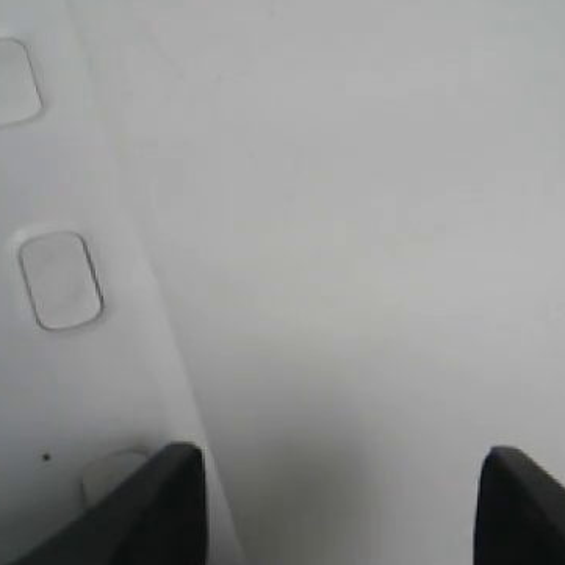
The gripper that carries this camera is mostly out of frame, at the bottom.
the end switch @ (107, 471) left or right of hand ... Left
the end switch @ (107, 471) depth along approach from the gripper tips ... 1.2 cm
